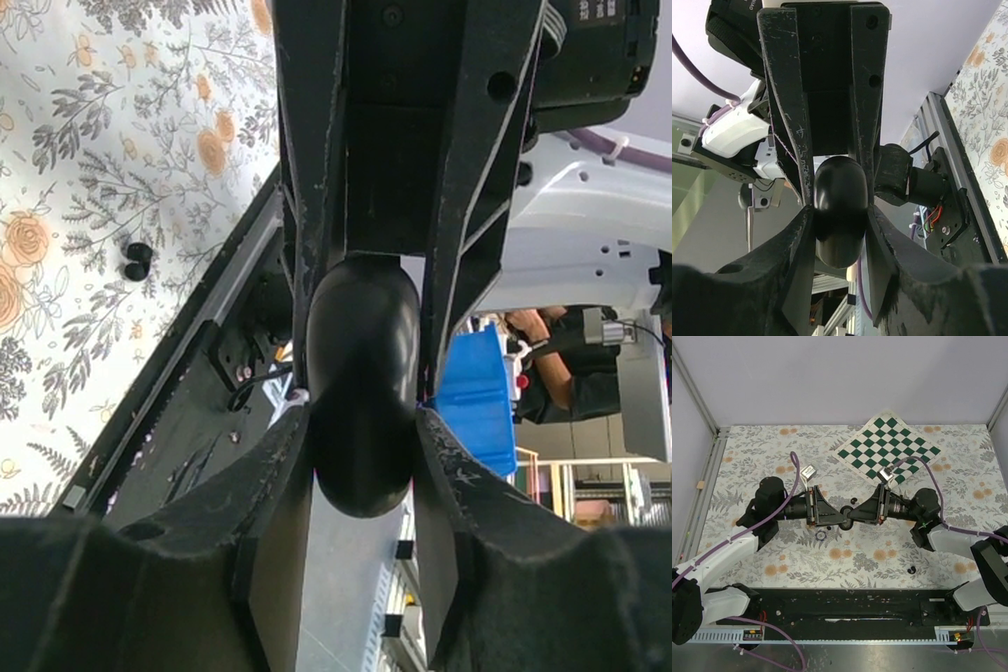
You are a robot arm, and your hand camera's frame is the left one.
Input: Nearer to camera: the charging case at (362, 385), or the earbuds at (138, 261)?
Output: the charging case
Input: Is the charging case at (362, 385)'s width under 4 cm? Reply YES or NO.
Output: YES
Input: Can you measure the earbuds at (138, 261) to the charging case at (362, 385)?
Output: 34.0 cm
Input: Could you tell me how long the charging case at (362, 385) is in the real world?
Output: 5.8 cm
